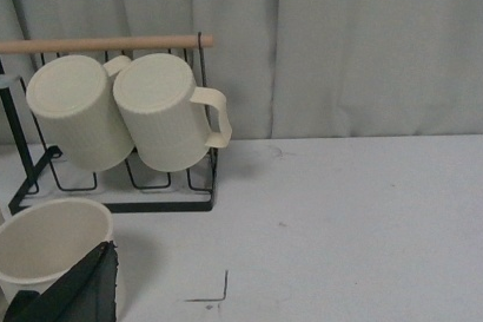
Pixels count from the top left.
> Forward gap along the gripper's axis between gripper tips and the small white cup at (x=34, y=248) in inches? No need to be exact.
about 9 in
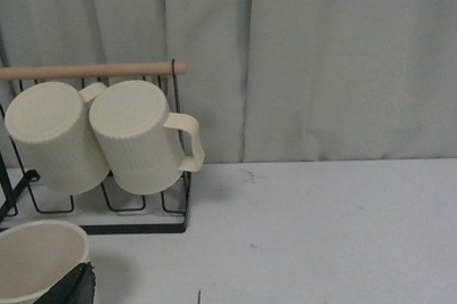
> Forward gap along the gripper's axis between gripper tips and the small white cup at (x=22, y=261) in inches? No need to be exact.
about 9 in
